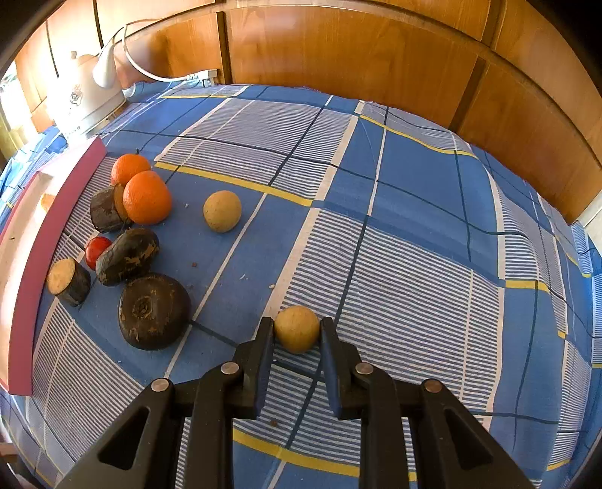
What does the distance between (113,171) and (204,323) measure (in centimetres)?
15.8

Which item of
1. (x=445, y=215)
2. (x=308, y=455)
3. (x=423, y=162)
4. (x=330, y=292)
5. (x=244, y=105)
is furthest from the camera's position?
(x=244, y=105)

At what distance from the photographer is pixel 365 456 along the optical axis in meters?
0.043

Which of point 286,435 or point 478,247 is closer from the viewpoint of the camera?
point 286,435

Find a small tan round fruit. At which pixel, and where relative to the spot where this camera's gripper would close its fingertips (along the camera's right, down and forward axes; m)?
(296, 328), offset (-0.001, -0.005, -0.020)

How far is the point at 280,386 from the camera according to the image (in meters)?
0.109

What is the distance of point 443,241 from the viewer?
156mm

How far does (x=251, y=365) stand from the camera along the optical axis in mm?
78

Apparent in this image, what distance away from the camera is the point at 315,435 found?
9.6cm

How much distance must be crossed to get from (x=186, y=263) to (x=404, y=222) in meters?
0.160

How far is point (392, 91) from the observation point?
25.0 cm

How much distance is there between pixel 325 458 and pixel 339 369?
6.5 cm

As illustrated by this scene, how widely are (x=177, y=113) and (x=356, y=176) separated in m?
0.260

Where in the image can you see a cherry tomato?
(96,250)

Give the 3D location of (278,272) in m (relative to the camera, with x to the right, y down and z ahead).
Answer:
(-0.011, 0.006, 0.141)

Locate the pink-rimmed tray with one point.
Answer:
[57, 211]

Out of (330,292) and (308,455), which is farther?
(330,292)

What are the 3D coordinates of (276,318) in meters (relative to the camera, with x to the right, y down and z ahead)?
(-0.010, 0.029, 0.117)

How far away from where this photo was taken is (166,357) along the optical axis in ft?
0.367

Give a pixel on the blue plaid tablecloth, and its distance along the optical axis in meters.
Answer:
(414, 233), 0.158 meters

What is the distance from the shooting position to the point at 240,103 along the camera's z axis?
24.6 centimetres
